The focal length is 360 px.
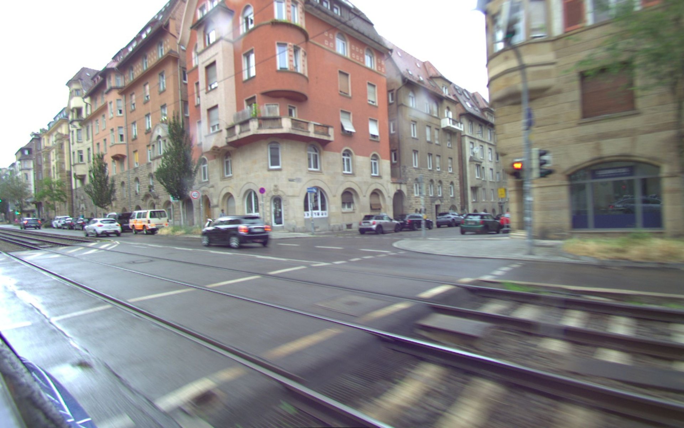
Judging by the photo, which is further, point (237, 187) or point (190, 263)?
point (237, 187)

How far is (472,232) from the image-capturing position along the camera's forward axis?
23.1m

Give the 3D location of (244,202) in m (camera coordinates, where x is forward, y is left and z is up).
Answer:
(27.75, 7.22, 0.76)

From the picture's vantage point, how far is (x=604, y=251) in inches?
363

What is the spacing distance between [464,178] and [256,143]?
35.4 m

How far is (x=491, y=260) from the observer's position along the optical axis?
10.3 m

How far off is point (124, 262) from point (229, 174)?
17.8 meters

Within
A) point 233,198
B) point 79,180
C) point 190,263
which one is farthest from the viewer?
point 79,180

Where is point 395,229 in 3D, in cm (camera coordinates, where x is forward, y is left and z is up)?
(2749, -456, -126)

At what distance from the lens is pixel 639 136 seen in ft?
39.2

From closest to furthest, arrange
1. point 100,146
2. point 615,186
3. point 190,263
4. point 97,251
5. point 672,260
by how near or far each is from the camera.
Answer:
point 672,260 → point 190,263 → point 615,186 → point 97,251 → point 100,146

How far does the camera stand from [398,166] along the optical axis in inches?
1537

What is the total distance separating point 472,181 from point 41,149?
287 ft

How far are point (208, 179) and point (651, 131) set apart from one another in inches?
1132

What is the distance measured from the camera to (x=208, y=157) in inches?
1212

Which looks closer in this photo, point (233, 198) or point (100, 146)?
point (233, 198)

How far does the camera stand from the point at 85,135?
55.3 meters

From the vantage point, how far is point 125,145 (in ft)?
143

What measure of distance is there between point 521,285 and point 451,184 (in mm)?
34109

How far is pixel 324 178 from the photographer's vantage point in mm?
28786

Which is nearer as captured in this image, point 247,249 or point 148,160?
point 247,249

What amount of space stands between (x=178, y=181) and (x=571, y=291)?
1012 inches

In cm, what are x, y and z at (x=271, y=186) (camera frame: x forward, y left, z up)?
(2573, 471, 188)
